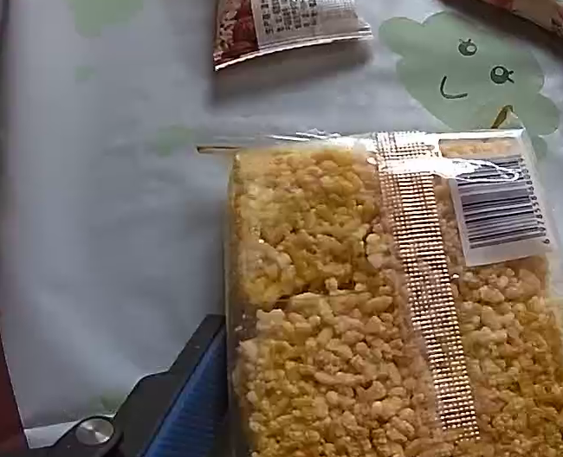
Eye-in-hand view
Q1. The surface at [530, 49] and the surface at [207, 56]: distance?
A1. My estimate is 10.7 centimetres.

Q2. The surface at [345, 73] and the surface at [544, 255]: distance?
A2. My estimate is 8.6 centimetres.

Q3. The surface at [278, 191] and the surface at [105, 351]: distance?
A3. My estimate is 6.2 centimetres.

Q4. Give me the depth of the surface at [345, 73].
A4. 15.8 centimetres from the camera.

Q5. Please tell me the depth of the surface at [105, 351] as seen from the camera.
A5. Depth: 12.9 centimetres.

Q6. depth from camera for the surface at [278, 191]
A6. Its depth is about 11.5 centimetres.

